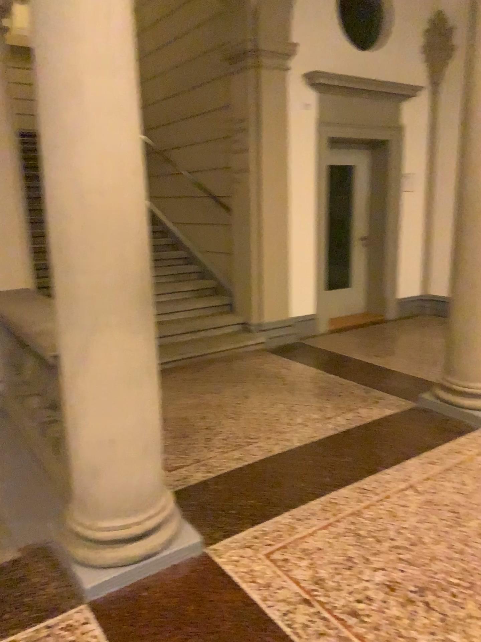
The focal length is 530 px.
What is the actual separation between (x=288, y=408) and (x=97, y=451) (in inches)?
79.9

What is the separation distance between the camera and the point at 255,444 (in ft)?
11.0

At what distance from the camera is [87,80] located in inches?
72.8

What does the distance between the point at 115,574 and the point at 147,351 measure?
0.90 m

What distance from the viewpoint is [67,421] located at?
82.6 inches

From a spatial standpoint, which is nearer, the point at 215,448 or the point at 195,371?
the point at 215,448

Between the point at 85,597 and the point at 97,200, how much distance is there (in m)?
1.53

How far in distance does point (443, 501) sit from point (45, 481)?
2.09 meters

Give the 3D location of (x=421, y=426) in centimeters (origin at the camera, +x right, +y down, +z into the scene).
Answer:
(120, 74, 352)

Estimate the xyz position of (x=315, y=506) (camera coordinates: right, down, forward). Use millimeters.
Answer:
(375, 948, 2619)

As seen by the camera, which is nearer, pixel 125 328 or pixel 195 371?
pixel 125 328

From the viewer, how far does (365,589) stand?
206 centimetres

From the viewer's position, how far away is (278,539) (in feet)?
7.78

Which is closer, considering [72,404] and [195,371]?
[72,404]

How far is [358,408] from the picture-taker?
12.7 ft

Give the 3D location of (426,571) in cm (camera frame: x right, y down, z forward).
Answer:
(75, 104, 215)

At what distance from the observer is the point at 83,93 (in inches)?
72.8

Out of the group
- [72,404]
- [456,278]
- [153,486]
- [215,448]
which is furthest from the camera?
[456,278]

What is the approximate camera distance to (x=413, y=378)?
4289 mm

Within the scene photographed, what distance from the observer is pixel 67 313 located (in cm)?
199

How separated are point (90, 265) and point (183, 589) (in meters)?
1.31

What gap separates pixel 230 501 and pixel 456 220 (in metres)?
2.36

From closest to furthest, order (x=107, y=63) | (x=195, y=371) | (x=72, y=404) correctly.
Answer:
(x=107, y=63) < (x=72, y=404) < (x=195, y=371)
